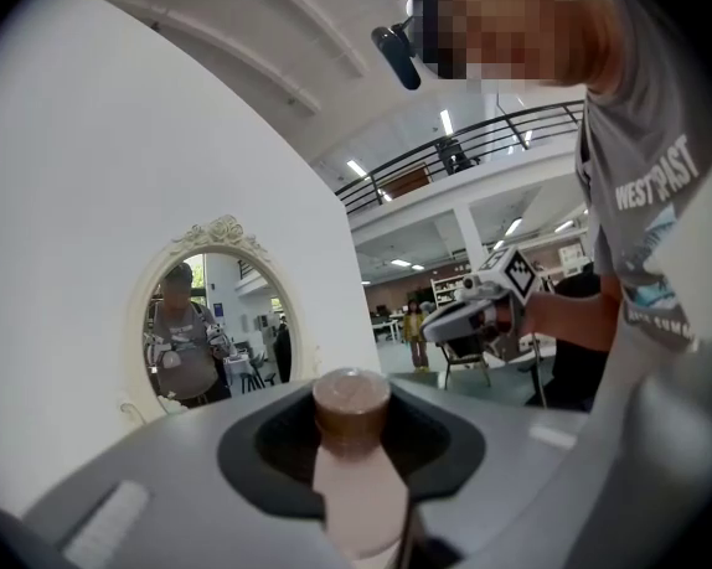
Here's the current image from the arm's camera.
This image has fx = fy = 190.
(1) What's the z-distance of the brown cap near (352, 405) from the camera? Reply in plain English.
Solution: In camera coordinates, the brown cap near (352, 405) has a depth of 8.2cm.
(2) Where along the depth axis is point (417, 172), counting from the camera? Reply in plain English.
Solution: Seen from the camera, point (417, 172) lies at a depth of 317.9cm.
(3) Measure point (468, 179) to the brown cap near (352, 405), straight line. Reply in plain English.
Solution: As the crow flies, point (468, 179) to the brown cap near (352, 405) is 346.7cm.
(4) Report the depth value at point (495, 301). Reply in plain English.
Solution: Looking through the camera, point (495, 301) is about 23.3cm away.
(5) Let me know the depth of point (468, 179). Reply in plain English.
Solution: The camera is separated from point (468, 179) by 251.2cm.
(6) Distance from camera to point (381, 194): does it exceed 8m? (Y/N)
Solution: N.
